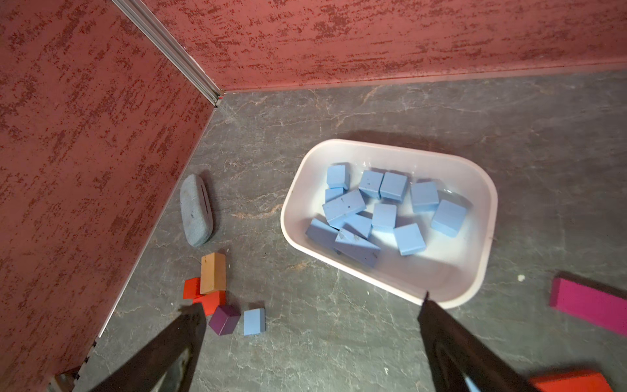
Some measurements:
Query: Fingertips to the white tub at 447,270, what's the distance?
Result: 9.8 inches
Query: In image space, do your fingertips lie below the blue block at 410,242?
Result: Yes
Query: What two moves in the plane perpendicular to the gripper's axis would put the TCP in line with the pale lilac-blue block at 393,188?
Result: Right: 4.5 inches, down: 1.8 inches
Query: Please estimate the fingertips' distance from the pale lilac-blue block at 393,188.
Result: 9.8 inches
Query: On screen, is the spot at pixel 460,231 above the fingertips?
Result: Yes
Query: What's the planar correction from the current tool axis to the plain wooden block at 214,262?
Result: Left: 6.6 inches, down: 7.2 inches
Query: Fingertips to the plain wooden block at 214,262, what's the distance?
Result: 13.2 inches
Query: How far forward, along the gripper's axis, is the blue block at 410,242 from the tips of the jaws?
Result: 6.1 inches
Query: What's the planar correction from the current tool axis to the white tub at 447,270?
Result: Right: 6.6 inches, down: 4.5 inches
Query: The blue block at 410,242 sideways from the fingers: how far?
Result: Right: 4.8 inches
